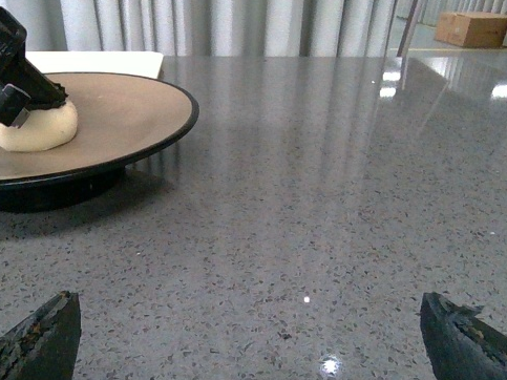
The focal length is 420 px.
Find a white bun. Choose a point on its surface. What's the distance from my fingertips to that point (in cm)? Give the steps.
Where the fingertips would meet: pixel (241, 304), depth ~ 10.0 cm
White bun: pixel (47, 129), depth ~ 27.8 cm
Forward = object depth - fingertip depth = 27.8 - 10.0 = 17.8 cm
Right of the fingertips ~ -11.5 cm
Down from the fingertips ~ -7.7 cm
Distance = sqrt(forward**2 + right**2 + down**2) = sqrt(17.8**2 + (-11.5)**2 + (-7.7)**2) = 22.5 cm
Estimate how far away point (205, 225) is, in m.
0.253
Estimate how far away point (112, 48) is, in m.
0.688
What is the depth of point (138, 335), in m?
0.177
